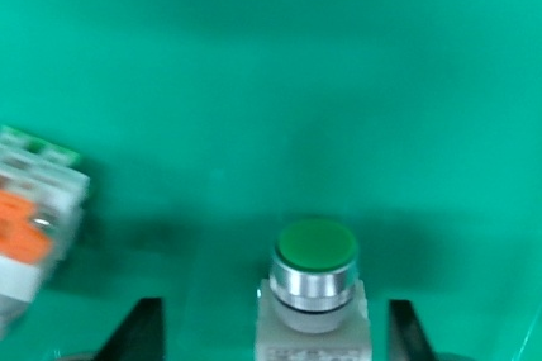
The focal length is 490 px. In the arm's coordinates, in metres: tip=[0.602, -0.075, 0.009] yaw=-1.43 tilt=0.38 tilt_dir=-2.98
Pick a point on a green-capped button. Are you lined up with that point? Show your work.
Green-capped button: at (312, 316)
Going straight down, the gripper lands at: (275, 319)
Gap right in the image ≈ 0.012 m
Gap up in the image ≈ 0.015 m
Image right, in the arm's axes = (cos(yaw), sin(yaw)) = (cos(-1.43), sin(-1.43)) = (0.140, -0.990)
Image up, in the arm's axes = (-sin(yaw), cos(yaw)) = (0.990, 0.140)
Move = gap right × image right + gap up × image up = 0.012 × (0.140, -0.990) + 0.015 × (0.990, 0.140) = (0.017, -0.010) m
Target = tip + move = (0.602, -0.075) + (0.017, -0.010) = (0.619, -0.085) m
Length of the move = √(0.017² + (-0.010)²) = 0.01972 m
Lined up (within 0.02 m)? 0.01972 < 0.02, so yes
